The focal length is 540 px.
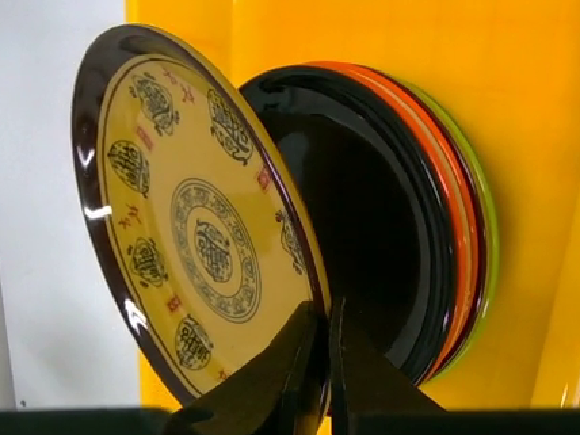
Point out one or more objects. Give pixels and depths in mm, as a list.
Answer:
- orange plate [460, 214]: 178 mm
- lime green plate [489, 239]: 189 mm
- black plate [373, 225]: 193 mm

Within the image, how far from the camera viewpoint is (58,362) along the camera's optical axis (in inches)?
23.83

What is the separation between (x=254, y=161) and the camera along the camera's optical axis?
6.19 inches

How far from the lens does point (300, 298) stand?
0.157m

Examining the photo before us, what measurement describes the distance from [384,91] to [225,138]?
63 millimetres

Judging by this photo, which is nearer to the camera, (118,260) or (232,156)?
(232,156)

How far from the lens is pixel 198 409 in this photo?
76 millimetres

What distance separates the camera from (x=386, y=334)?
0.640 feet

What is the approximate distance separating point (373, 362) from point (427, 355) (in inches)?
4.00

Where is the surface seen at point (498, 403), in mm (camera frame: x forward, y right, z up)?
(225, 92, -82)

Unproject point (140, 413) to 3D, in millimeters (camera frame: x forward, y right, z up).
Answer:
(35, -9, -13)

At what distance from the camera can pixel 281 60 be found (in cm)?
29.2

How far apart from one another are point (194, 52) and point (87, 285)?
41.9 centimetres

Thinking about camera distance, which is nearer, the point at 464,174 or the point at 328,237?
the point at 464,174

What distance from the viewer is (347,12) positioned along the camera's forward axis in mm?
256

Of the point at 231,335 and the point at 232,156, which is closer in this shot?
the point at 232,156

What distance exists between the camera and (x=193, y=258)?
0.687 ft

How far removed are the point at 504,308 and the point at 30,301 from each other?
56.9 centimetres
